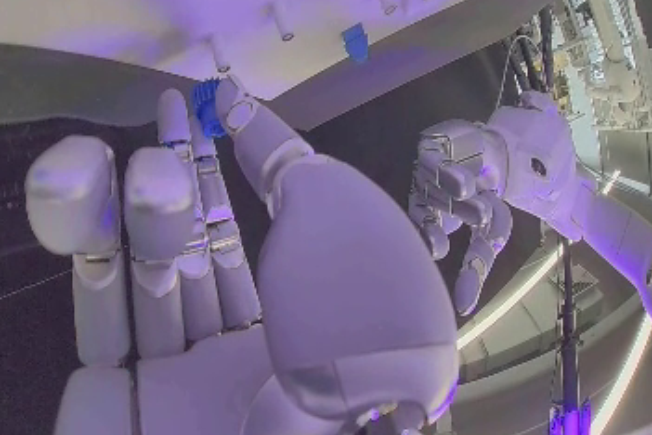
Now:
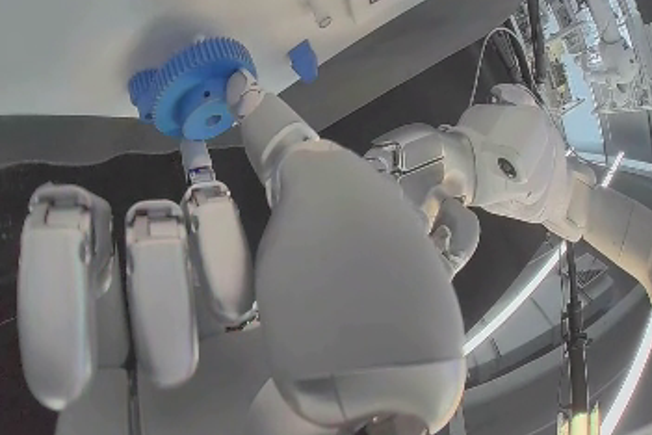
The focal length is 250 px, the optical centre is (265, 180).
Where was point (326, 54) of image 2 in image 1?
[374, 37]
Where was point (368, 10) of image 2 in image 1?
[420, 3]
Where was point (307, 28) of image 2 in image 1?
[371, 12]
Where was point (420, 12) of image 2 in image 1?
[455, 11]
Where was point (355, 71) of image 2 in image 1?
[386, 60]
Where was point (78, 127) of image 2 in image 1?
[133, 81]
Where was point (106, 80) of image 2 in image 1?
[181, 31]
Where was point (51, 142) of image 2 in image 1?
[99, 94]
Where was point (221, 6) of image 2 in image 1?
out of view
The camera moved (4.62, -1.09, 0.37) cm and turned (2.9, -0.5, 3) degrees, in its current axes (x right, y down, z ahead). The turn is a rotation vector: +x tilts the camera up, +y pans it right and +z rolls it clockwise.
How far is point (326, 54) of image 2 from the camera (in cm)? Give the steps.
In image 1: (374, 37)
Lens distortion: too large to triangulate
Depth ≈ 24.2 cm
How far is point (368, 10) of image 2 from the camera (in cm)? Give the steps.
In image 1: (420, 3)
Lens distortion: too large to triangulate
Depth ≈ 17.2 cm
